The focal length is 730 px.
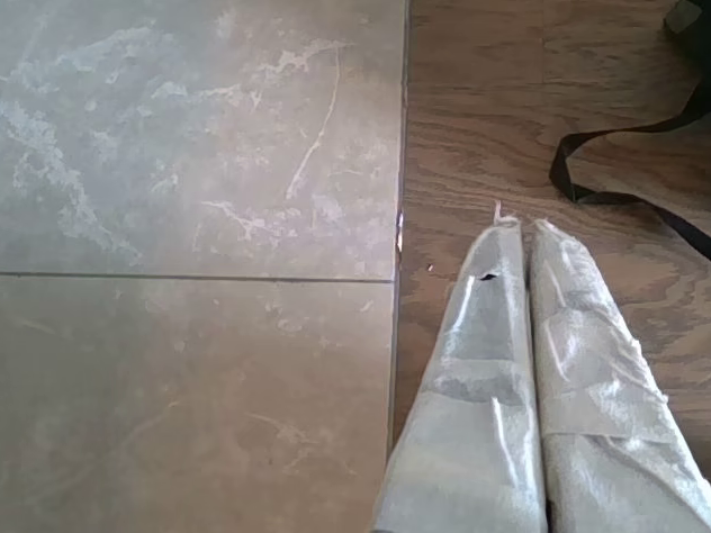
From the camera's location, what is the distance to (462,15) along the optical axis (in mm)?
710

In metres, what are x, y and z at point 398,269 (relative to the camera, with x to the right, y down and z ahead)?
(0.038, 0.002, 0.666)

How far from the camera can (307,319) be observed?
66.7cm

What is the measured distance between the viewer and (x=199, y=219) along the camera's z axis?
703 mm

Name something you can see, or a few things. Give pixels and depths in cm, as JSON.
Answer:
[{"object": "grey tiles", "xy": [50, 206], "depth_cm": 73.0}]

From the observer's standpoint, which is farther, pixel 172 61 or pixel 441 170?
pixel 172 61

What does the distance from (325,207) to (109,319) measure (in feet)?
0.722

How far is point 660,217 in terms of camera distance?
0.622m

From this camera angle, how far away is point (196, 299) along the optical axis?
2.250 feet

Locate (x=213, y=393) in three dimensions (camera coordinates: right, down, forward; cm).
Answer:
(-12.5, 11.2, 66.4)

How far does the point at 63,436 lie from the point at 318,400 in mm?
230

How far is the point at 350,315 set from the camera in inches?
26.07

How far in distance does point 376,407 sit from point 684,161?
0.360 m

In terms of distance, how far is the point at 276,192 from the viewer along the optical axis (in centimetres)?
69.9

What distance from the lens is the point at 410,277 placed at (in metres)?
0.663

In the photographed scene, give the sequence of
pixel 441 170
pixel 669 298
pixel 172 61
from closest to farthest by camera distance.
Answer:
pixel 669 298 < pixel 441 170 < pixel 172 61

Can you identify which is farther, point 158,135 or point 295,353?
point 158,135

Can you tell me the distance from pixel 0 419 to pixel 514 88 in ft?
1.836
